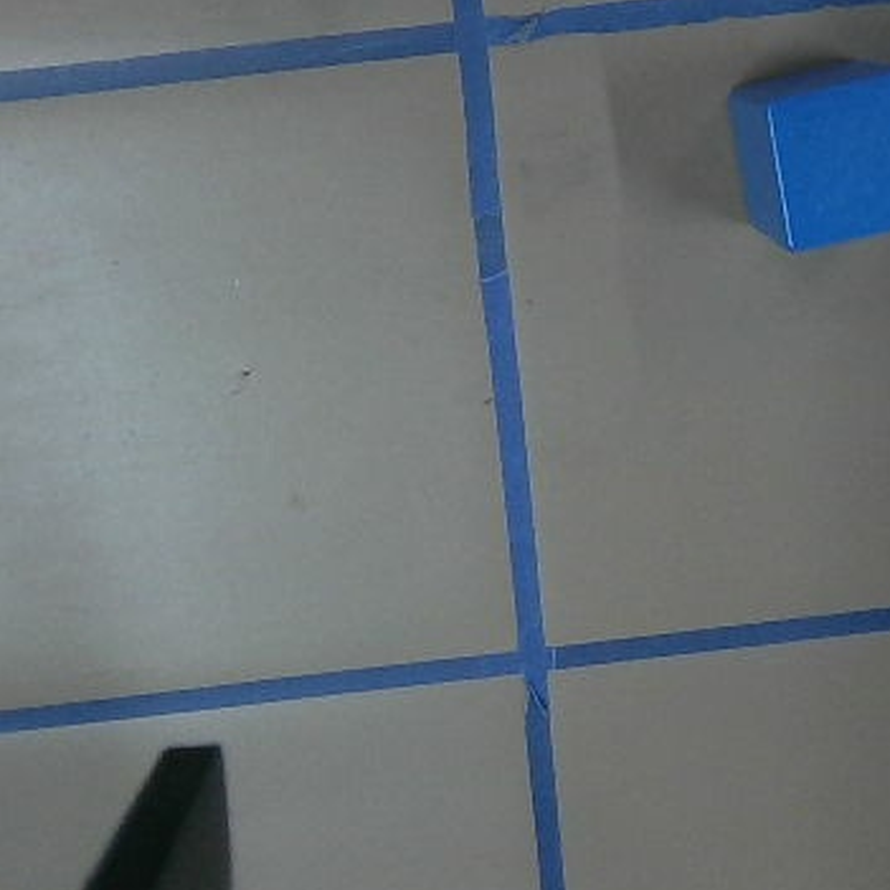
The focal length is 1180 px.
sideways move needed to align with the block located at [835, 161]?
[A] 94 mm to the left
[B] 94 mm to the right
[B] 94 mm to the right
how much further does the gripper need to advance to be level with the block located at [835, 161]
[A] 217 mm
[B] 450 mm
[A] 217 mm
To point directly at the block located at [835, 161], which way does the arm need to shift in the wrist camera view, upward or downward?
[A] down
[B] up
[B] up
